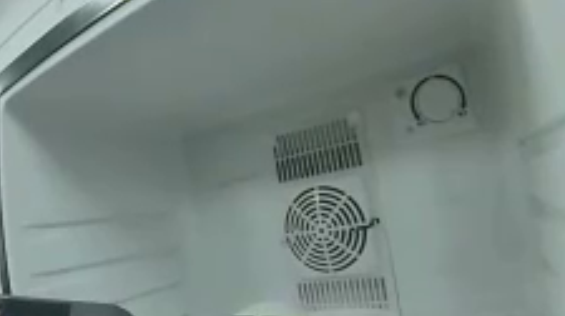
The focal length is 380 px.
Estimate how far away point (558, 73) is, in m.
0.119
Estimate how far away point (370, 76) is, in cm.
33.3
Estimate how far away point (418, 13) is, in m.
0.227
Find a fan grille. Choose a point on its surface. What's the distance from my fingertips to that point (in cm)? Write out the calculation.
Where the fingertips would meet: at (237, 308), depth ≈ 10.7 cm
Fan grille: at (327, 229), depth ≈ 33.4 cm
Forward = object depth − fingertip depth = 33.4 − 10.7 = 22.7 cm
Right of the fingertips ≈ 6.8 cm
Down from the fingertips ≈ 3.6 cm
Straight-line distance = √(forward² + right² + down²) = √(22.7² + 6.8² + 3.6²) = 24.0 cm
